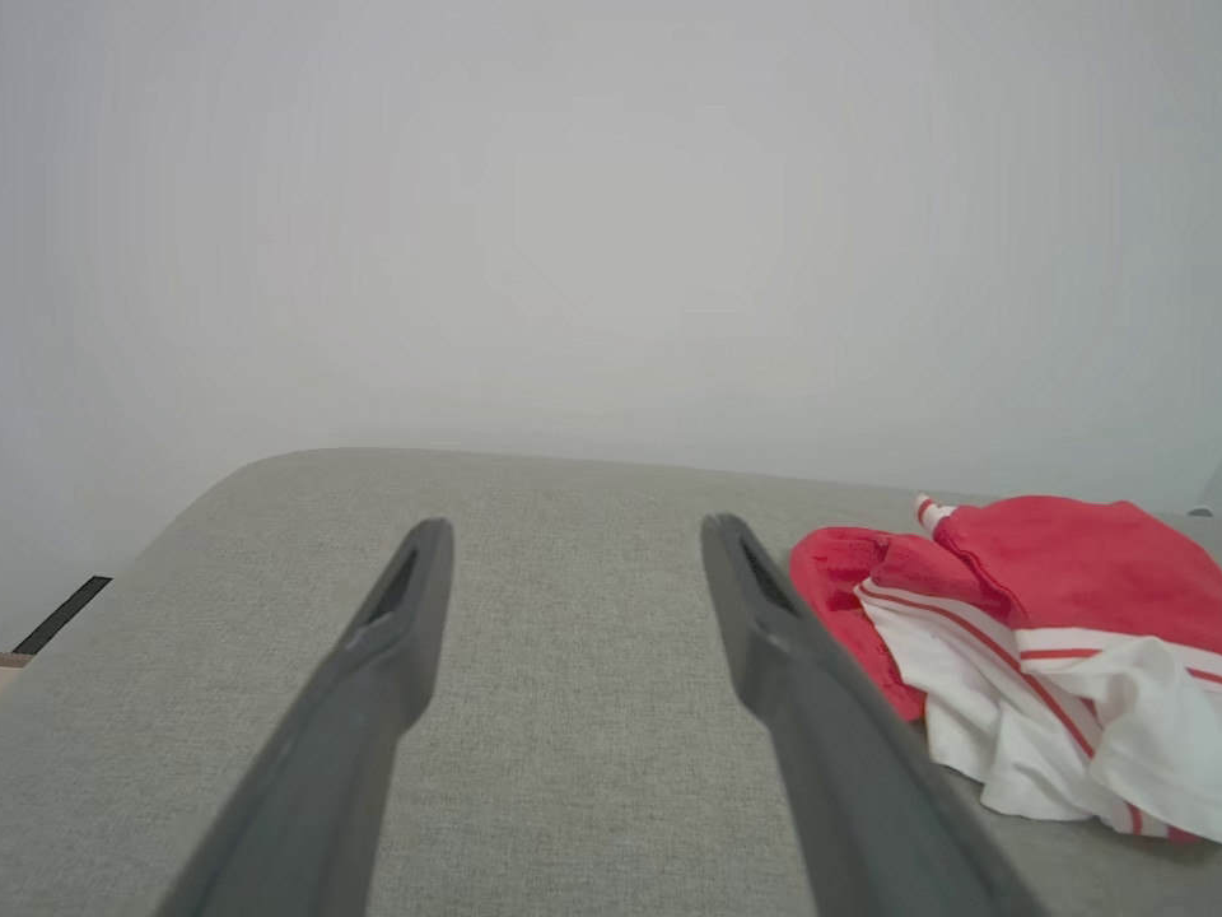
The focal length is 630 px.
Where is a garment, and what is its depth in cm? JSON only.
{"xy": [1067, 651], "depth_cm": 25.2}
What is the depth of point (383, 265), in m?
0.590
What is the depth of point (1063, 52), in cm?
49.4
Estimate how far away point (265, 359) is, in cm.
64.0
